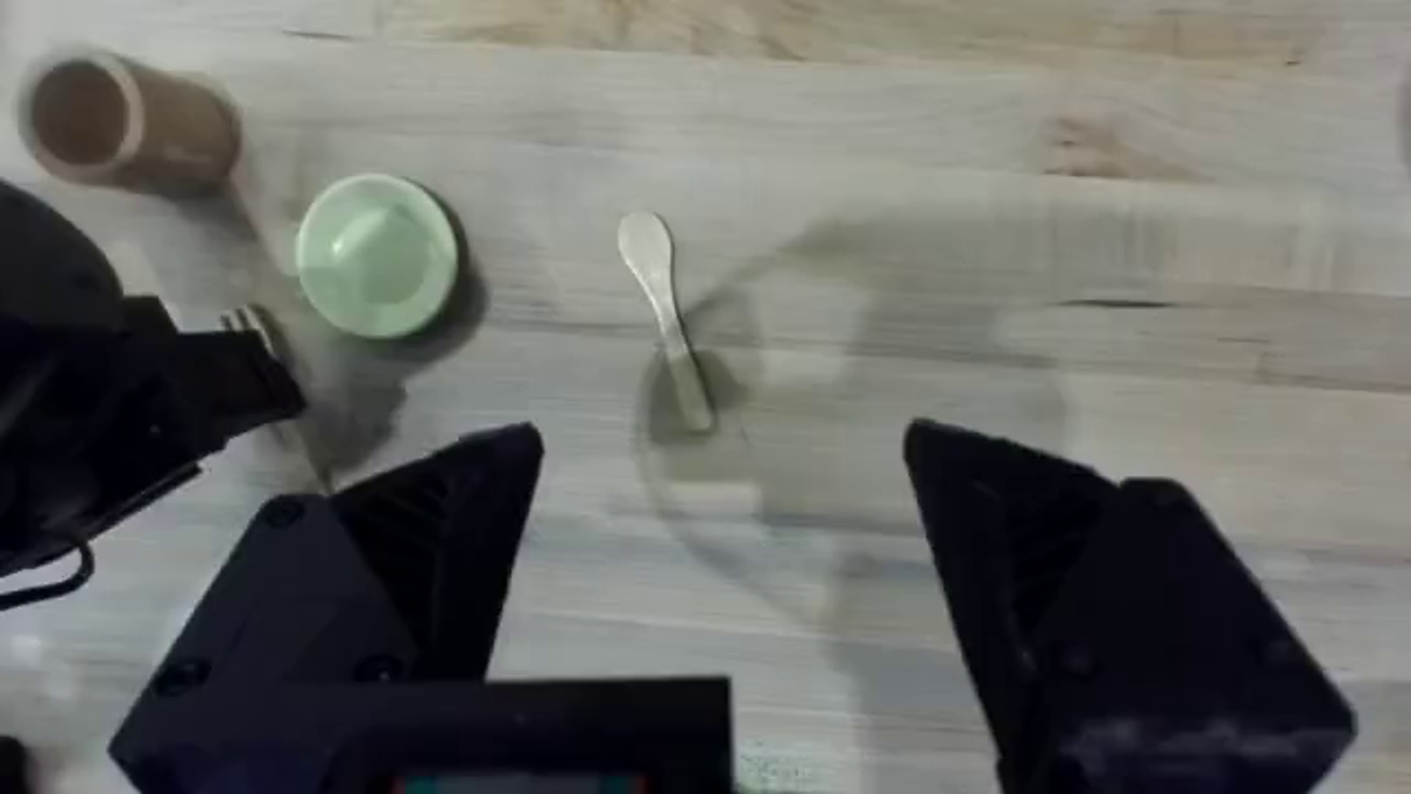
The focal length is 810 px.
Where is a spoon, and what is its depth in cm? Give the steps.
Position in the image: (669, 316)
Endpoints: (637, 212), (691, 428)
Apparent size = sqrt((691 - 637)^2 + (428 - 212)^2) = 223 px
Physical size: about 10.9 cm
Distance from the camera = focal length * physical size / apparent size = 810 * 10.9 / 223 = 39.6 cm
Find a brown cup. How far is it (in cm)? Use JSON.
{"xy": [120, 122], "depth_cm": 37.9}
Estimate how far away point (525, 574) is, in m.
0.416
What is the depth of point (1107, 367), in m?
0.389
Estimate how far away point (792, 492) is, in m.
0.404
